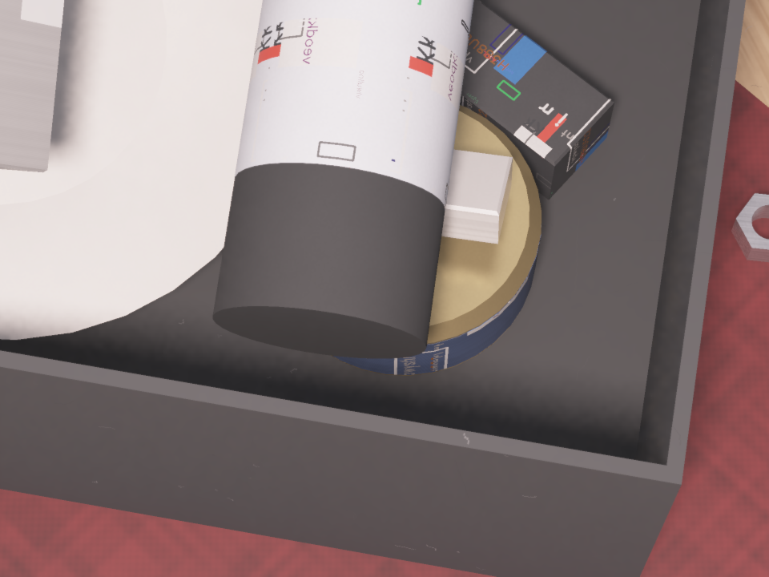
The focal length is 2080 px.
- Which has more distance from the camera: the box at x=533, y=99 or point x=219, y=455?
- It's the box at x=533, y=99.
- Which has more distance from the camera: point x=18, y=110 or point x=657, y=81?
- It's point x=657, y=81.
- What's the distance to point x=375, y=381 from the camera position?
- I'd say 0.654 metres.
